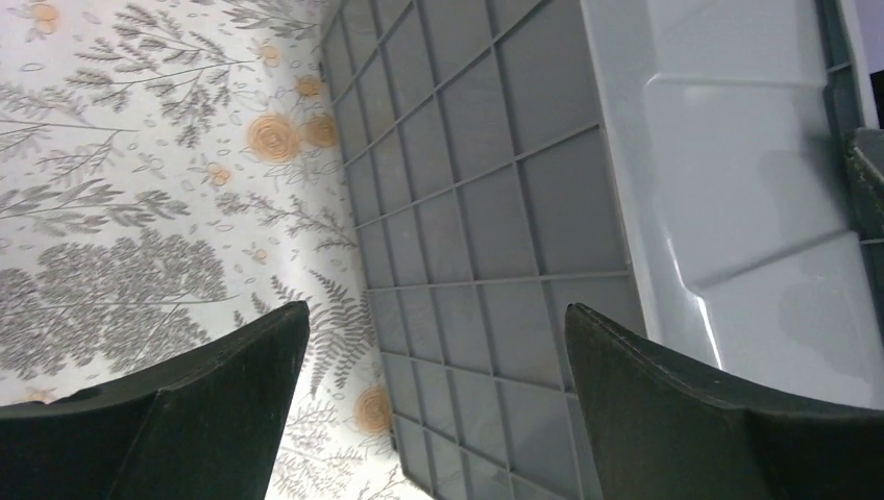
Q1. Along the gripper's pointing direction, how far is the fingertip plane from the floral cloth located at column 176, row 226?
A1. 0.138 meters or so.

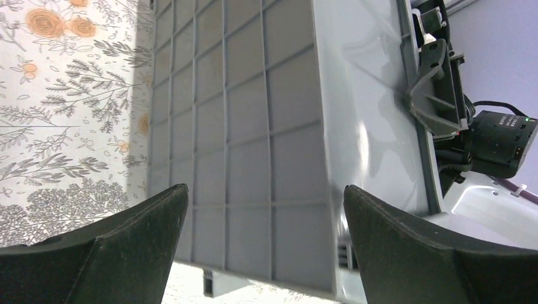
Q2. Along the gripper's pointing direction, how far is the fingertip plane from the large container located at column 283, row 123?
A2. 0.053 meters or so.

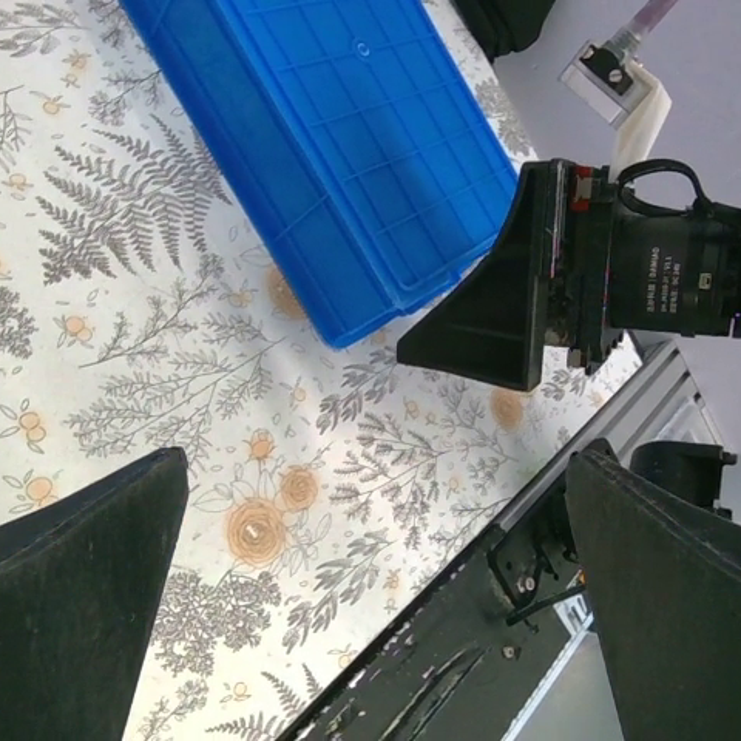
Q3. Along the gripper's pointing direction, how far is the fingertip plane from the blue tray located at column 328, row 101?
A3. 0.336 meters or so.

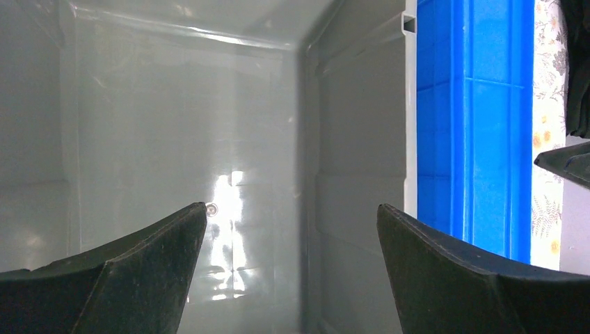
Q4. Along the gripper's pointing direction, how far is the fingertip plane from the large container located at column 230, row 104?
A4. 0.203 meters or so.

